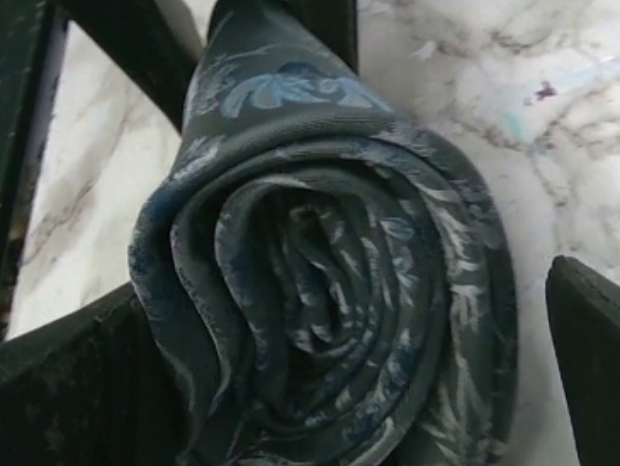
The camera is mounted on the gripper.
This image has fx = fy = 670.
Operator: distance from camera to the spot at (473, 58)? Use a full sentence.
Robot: The distance between the lens and the spot at (473, 58) is 8.1 in.
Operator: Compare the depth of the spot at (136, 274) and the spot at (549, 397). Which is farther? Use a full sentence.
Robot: Seen from the camera, of the spot at (136, 274) and the spot at (549, 397) the further one is the spot at (549, 397).
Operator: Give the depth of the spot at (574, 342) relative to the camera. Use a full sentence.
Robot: Seen from the camera, the spot at (574, 342) lies at a depth of 4.8 in.
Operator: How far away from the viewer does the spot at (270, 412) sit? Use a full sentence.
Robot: Relative to the camera, the spot at (270, 412) sits at a depth of 5.3 in.
